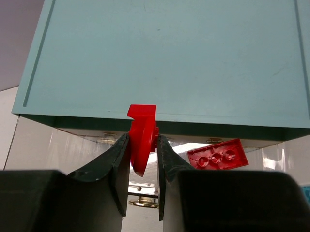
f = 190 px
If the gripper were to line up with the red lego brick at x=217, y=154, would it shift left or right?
right
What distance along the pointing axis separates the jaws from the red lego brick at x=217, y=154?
about 2.7 cm
